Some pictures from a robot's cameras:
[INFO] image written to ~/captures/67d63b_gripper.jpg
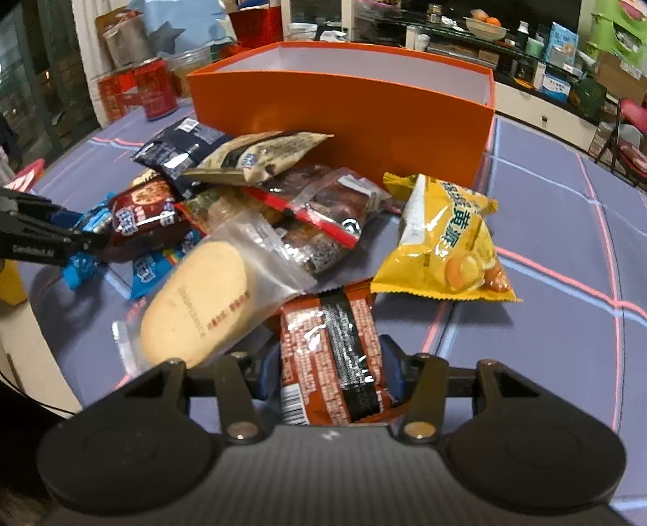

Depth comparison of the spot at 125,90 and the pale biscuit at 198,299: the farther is the spot at 125,90.
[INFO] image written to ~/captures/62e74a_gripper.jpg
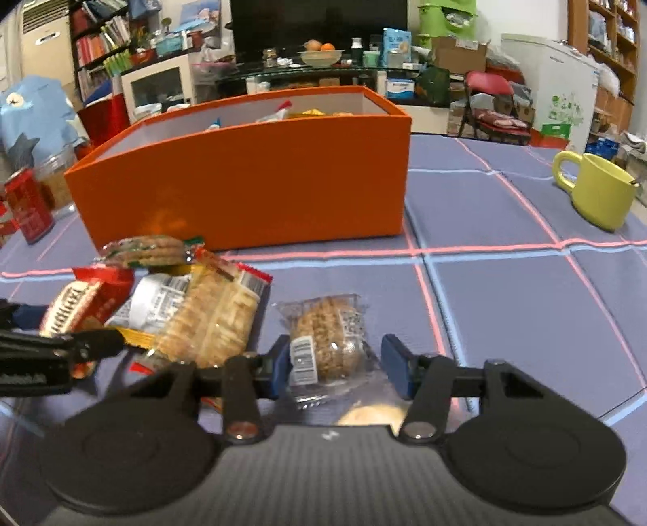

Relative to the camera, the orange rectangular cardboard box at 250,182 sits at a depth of 202 mm.
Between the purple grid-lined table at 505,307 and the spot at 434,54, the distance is 1741 mm.
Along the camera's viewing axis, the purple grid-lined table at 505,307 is 187 mm out.
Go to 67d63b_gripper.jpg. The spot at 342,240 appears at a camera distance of 167 mm.
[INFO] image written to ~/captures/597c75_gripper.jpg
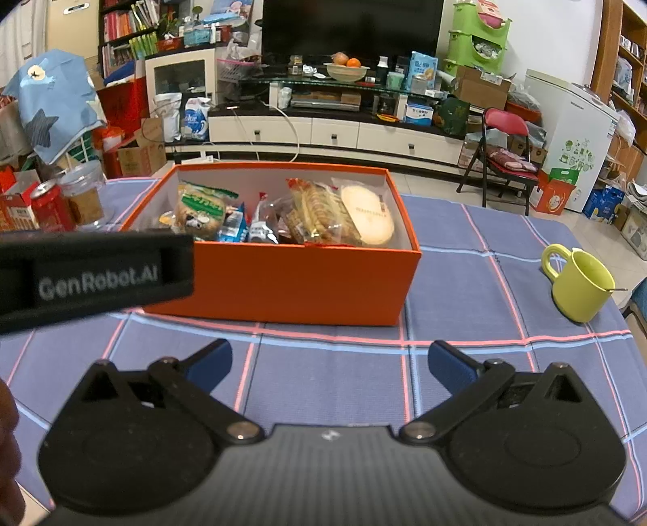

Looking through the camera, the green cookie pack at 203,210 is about 278 mm away.
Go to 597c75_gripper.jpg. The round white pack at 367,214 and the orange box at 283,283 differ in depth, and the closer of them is the orange box.
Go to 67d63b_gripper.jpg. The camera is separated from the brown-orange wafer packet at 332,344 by 122 mm.
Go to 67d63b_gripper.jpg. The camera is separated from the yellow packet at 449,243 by 167 mm.
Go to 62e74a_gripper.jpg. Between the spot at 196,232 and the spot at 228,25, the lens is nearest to the spot at 196,232.
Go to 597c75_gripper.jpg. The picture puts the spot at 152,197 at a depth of 309 mm.
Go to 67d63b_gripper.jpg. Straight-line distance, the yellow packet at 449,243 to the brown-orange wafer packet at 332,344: 94 mm.
